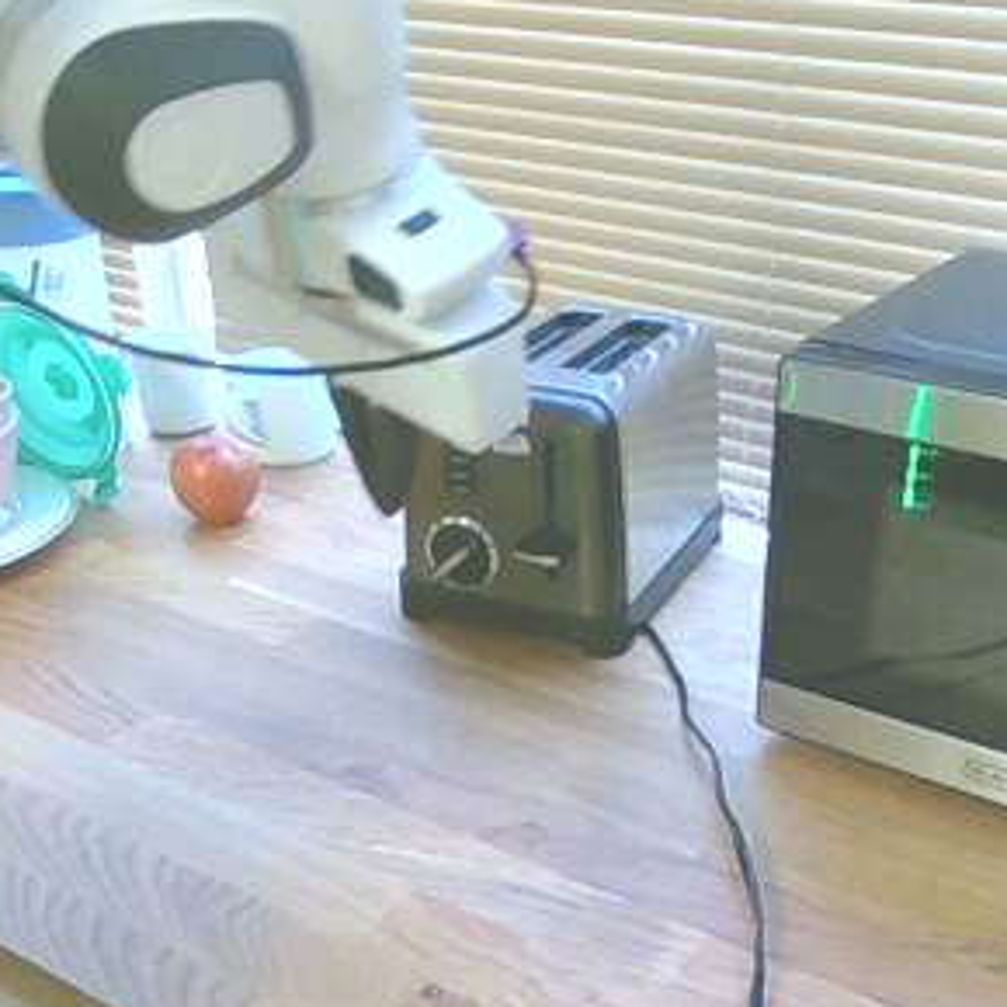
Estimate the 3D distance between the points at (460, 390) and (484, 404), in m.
0.013
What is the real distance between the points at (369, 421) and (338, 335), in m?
0.058
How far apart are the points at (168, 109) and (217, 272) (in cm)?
22.1
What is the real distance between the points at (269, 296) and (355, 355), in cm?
6.2
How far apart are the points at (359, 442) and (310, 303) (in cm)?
8.9
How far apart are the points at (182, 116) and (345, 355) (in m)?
0.189
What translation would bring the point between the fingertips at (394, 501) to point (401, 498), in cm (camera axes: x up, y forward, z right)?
0.1, -1.1, 0.6
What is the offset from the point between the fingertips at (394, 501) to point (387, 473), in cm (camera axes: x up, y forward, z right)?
1.1, -3.5, 0.2
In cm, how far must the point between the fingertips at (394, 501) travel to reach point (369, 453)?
4.4
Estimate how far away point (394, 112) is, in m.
0.598
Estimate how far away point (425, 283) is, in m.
0.601
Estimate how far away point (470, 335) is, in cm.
62.6
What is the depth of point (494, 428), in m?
0.660
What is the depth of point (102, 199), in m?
0.522
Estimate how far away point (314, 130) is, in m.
0.558
